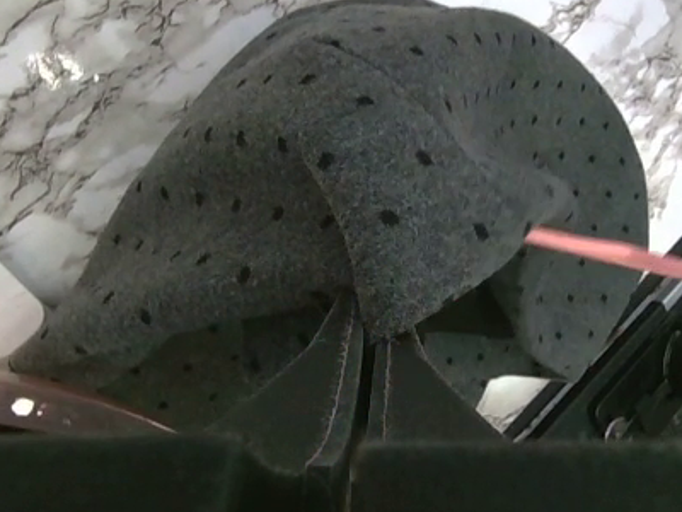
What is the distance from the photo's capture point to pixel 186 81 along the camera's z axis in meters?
0.322

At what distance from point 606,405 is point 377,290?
0.408m

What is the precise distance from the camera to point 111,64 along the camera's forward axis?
30.7cm

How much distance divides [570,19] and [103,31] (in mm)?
295

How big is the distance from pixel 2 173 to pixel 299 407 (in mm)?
251

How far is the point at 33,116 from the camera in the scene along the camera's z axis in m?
0.295

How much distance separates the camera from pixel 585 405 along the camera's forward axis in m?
0.476

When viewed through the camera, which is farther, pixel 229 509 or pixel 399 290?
pixel 399 290

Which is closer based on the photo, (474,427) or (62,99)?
(474,427)

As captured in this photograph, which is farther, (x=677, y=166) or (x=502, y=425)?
(x=677, y=166)

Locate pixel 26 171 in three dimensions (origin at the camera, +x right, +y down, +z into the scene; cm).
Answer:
(-13.3, -3.6, 29.6)

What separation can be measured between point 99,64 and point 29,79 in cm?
2.9

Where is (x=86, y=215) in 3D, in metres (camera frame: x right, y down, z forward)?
(-0.113, -0.018, 0.309)

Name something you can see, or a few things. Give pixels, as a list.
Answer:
- skirt (370,139)

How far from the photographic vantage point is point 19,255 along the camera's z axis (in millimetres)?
299

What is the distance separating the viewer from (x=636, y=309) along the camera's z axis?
1.635ft

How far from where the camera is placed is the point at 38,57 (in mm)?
293

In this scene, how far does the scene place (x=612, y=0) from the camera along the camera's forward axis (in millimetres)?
449
